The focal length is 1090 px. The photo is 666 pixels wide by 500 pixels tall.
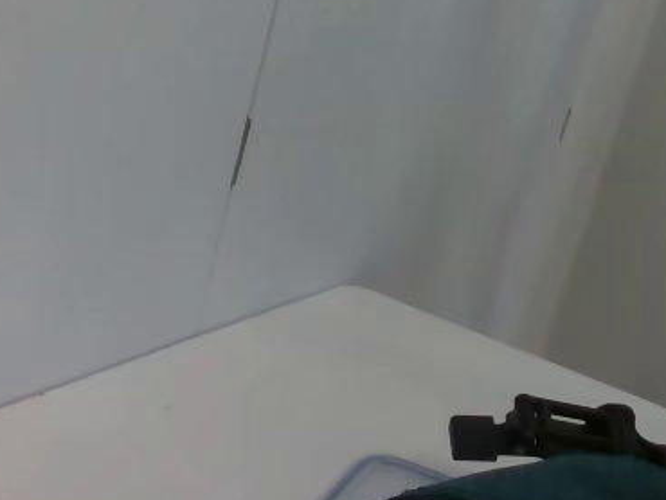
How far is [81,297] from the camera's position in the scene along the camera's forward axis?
57.3 centimetres

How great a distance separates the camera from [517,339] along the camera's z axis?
155.9 cm

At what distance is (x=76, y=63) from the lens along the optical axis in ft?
1.634

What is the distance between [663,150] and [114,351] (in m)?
1.199

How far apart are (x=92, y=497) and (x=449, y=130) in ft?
1.838

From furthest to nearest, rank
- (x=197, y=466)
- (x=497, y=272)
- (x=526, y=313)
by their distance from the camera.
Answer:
(x=526, y=313), (x=497, y=272), (x=197, y=466)

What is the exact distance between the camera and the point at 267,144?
0.688 m

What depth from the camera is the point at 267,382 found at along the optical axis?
26.53 inches

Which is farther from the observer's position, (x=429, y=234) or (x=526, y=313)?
(x=526, y=313)

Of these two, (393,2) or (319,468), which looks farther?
(393,2)

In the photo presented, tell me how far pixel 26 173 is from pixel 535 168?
882 mm

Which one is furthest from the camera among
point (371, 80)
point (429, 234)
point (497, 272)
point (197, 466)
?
point (497, 272)

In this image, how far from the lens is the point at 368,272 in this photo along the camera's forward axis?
930 mm

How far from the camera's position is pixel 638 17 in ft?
4.909

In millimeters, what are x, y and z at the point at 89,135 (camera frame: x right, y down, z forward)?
(-116, -55, 526)

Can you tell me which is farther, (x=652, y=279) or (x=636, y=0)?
(x=652, y=279)

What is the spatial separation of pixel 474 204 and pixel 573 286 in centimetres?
65.2

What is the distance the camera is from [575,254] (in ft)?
5.620

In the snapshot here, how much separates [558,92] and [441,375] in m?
0.589

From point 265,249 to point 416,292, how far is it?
0.355m

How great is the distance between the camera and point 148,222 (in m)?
0.602

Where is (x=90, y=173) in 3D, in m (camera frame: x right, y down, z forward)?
(-0.118, -0.038, 0.539)

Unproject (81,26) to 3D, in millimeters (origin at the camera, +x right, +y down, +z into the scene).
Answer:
(-112, -101, 492)
